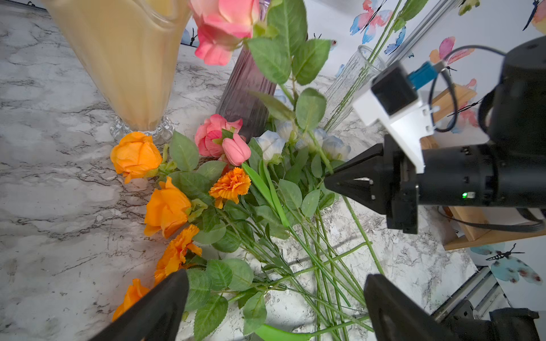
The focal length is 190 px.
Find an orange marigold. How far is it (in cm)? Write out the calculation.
Pixel: (232, 186)
Endpoints: (215, 204), (246, 173)
Size in the image = sqrt((246 - 215)^2 + (204 - 173)^2) = 44 px
True size: about 6.6 cm
Distance from the camera = focal length * true size / size in the image = 190 * 6.6 / 44 = 28.5 cm
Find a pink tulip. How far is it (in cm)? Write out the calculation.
Pixel: (236, 148)
Endpoints: (226, 156), (245, 142)
Size in the image = sqrt((245 - 226)^2 + (156 - 142)^2) = 24 px
True size: about 3.6 cm
Distance from the camera = focal length * true size / size in the image = 190 * 3.6 / 24 = 28.5 cm
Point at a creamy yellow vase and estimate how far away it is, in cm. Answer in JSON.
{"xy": [124, 36], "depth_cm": 16.4}
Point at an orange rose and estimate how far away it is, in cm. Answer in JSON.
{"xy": [135, 157], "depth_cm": 26.3}
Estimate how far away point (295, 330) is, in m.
0.294
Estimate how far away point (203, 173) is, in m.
0.296
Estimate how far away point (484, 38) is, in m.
0.557
